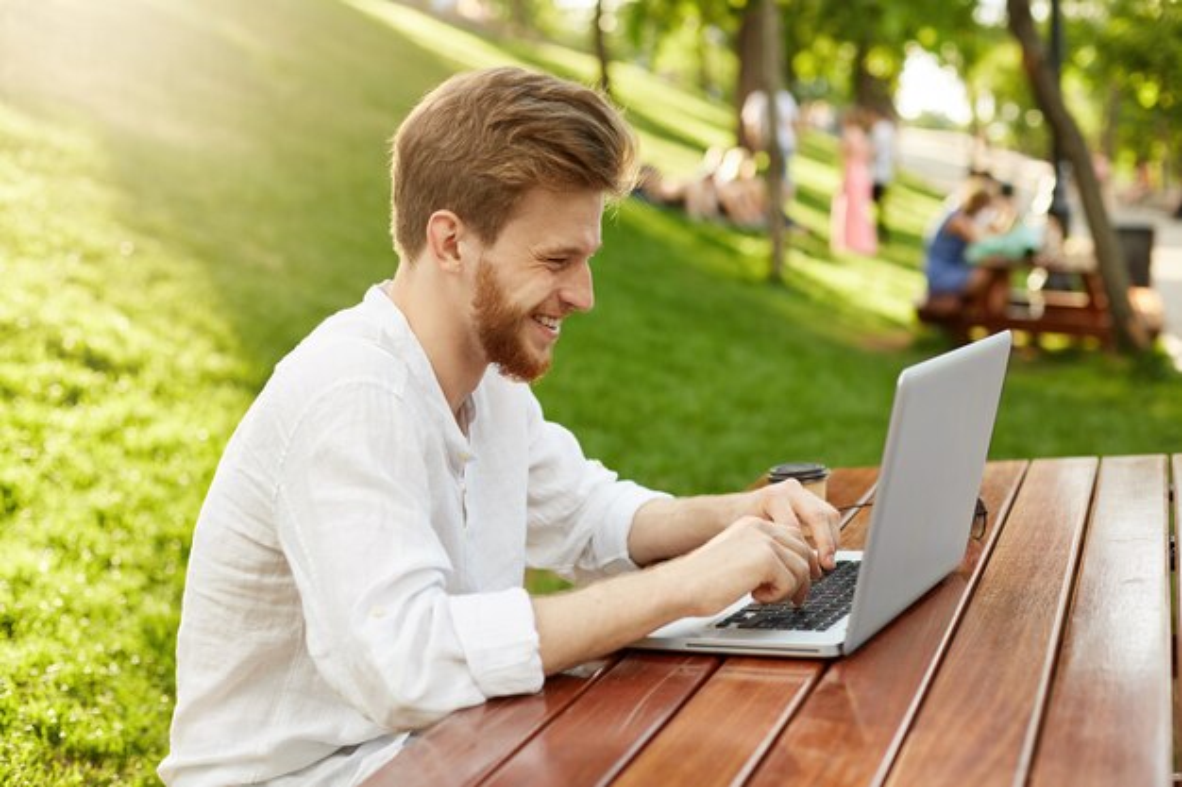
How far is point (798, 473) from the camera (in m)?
3.150
